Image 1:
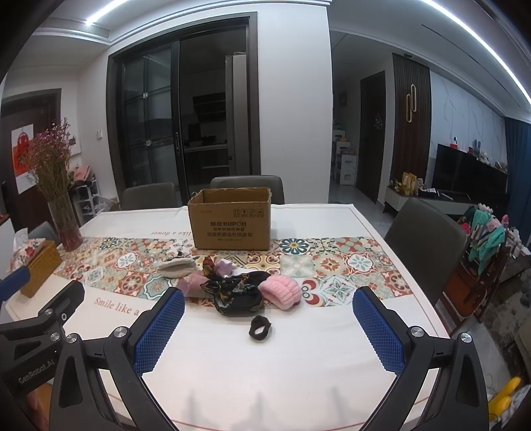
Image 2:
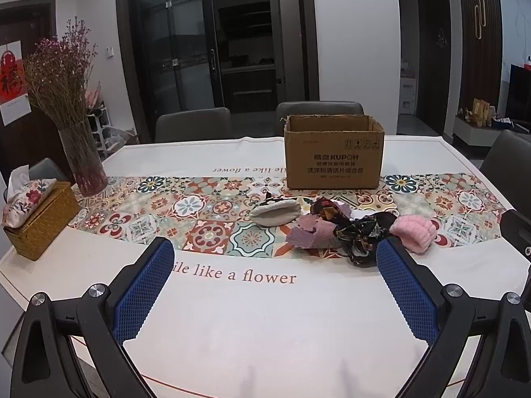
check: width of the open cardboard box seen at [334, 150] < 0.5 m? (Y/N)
Y.
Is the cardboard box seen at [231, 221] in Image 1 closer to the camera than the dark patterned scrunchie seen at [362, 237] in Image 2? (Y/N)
N.
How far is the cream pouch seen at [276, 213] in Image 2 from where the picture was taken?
~0.512 m.
